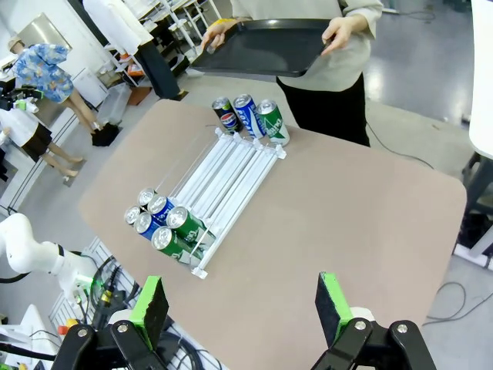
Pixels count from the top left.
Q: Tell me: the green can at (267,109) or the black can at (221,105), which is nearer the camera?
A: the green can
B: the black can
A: A
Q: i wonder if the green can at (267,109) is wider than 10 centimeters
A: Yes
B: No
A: B
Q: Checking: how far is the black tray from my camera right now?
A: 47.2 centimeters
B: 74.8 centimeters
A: B
